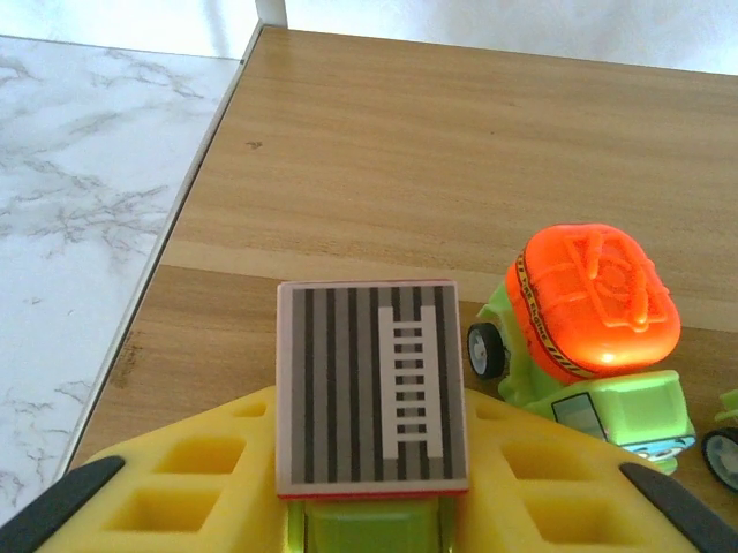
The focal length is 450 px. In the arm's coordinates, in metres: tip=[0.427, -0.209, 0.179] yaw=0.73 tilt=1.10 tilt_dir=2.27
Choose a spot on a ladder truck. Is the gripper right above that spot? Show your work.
Ladder truck: pixel (371, 386)
Where the gripper would land: (372, 415)
Offset right in the picture ≈ -0.002 m
Offset up in the picture ≈ -0.005 m, after correcting for the viewing angle (in raw pixels, the point is above the landing spot)
Picture right, in the arm's axes = (cos(yaw), sin(yaw)) = (cos(0.73), sin(0.73)) = (0.745, 0.667)
Picture up, in the arm's axes = (-sin(yaw), cos(yaw)) = (-0.667, 0.745)
Move = offset right × picture right + offset up × picture up = -0.002 × (0.745, 0.667) + (-0.005) × (-0.667, 0.745) = (0.002, -0.005) m
Target = tip + move = (0.427, -0.209) + (0.002, -0.005) = (0.429, -0.214) m
Length of the move = √(0.002² + (-0.005)²) = 0.005 m
Lined up (within 0.02 m)? 0.005 < 0.02, so yes
